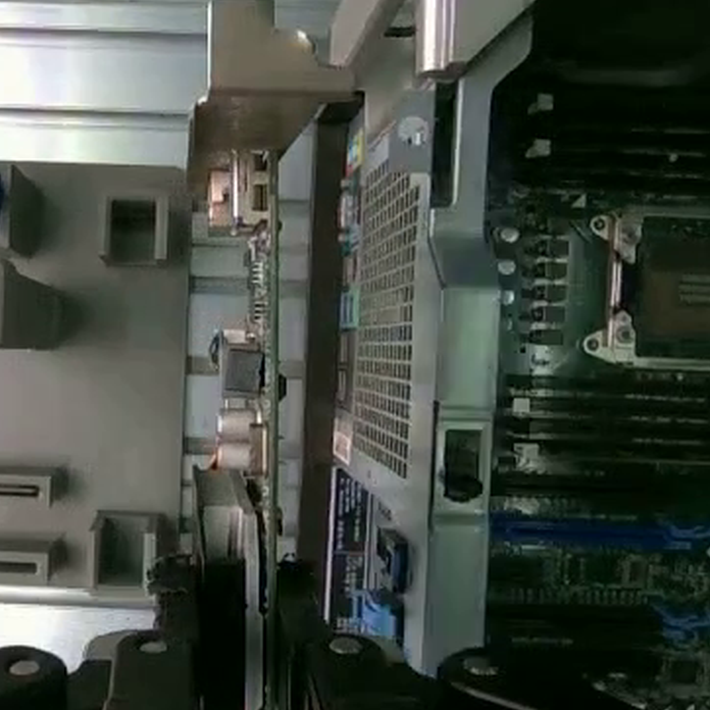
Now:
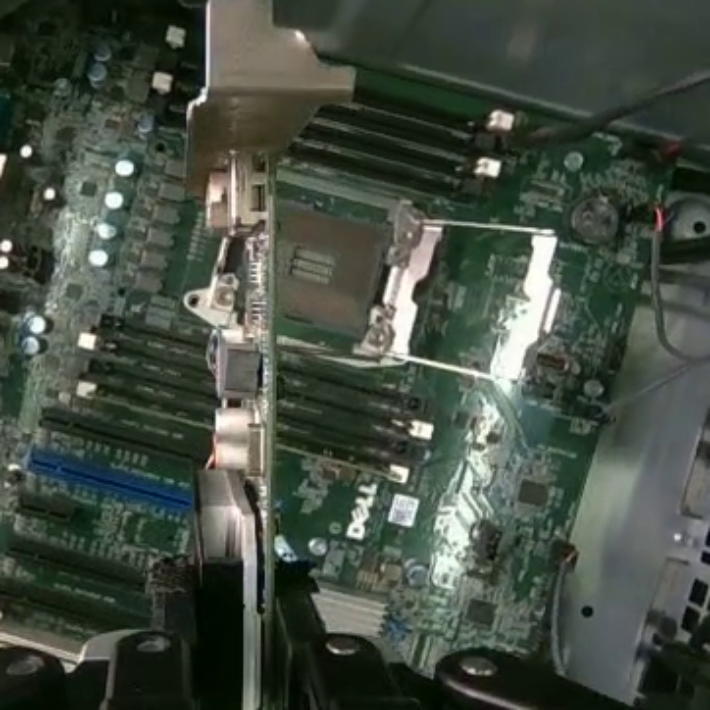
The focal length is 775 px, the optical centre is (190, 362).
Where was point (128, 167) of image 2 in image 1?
[513, 234]
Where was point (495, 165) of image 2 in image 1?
out of view
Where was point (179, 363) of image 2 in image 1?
[590, 407]
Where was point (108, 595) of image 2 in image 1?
[564, 636]
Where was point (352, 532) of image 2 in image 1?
out of view
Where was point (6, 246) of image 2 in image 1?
hidden
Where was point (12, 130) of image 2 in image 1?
hidden
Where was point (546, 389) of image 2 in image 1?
out of view
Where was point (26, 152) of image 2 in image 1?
hidden
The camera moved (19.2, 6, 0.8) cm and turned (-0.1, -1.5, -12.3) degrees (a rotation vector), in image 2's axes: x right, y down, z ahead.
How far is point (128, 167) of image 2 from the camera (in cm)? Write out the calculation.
Match in image 1: (513, 234)
Lens distortion: small
With the camera's turn undone = (513, 234) rotated by (0.1, 1.5, 12.3) degrees = (557, 306)
Disparity in x = 557 − 128 = 429 px
Pixels from centre = 557 − 190 = 367 px
Depth = (focal length × move right − pixels from centre × move ahead) / disparity = (775 × 19.2 − 367 × 0.8) / 429 = (14880 − 293.6) / 429 = 14586.4 / 429 = 34.0 cm
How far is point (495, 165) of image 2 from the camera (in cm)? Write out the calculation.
Match in image 1: out of view, so can't triangulate
Depth ≈ 32.0 cm
